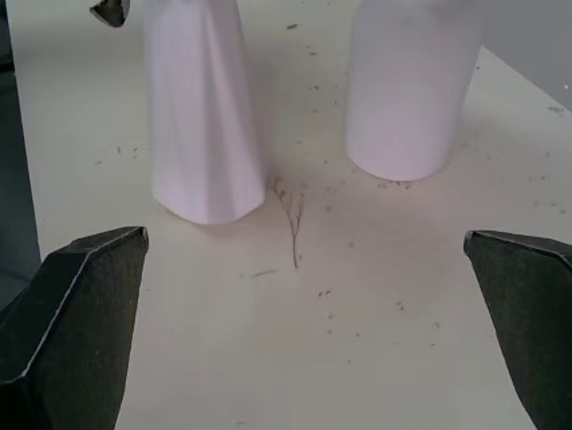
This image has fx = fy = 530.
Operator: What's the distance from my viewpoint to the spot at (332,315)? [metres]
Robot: approximately 0.296 metres
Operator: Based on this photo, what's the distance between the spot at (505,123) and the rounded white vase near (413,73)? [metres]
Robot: approximately 0.140 metres
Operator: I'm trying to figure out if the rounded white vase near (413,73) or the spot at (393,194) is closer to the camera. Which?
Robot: the rounded white vase near (413,73)
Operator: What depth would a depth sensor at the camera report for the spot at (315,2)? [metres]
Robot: approximately 0.523 metres
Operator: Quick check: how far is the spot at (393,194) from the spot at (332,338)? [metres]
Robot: approximately 0.114 metres
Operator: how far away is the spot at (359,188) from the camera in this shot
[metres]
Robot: approximately 0.358 metres
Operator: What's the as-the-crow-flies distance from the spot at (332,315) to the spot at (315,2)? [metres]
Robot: approximately 0.352 metres
